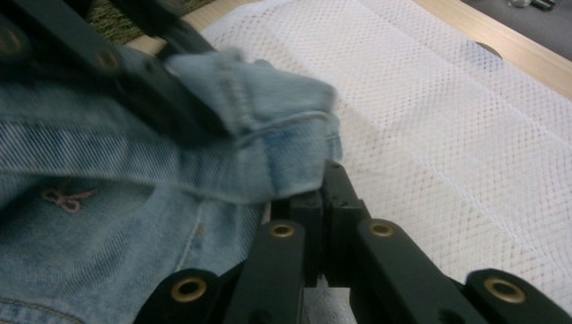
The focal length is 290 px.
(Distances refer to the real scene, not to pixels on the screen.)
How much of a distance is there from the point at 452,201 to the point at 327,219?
0.196m

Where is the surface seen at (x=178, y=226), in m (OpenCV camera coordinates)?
(-0.067, 0.040, 0.183)

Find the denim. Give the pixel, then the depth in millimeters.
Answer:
(283, 135), 94 millimeters

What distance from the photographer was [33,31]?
0.076m

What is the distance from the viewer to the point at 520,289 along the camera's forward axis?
54 millimetres

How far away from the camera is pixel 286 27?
31.8 cm

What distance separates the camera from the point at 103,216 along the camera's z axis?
180 millimetres

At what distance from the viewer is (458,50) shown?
0.335 m

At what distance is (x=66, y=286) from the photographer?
15.6 cm

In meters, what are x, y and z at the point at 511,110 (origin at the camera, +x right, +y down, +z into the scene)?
(0.231, -0.053, 0.296)

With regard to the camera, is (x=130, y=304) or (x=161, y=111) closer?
(x=161, y=111)

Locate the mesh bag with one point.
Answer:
(437, 115)

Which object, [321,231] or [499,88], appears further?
[499,88]

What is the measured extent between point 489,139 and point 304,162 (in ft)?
0.847

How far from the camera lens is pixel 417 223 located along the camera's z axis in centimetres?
22.2

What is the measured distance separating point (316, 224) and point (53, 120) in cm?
8.9

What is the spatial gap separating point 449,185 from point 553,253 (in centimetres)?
8.6

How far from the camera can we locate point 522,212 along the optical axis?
0.776 ft

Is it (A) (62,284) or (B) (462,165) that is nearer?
(A) (62,284)
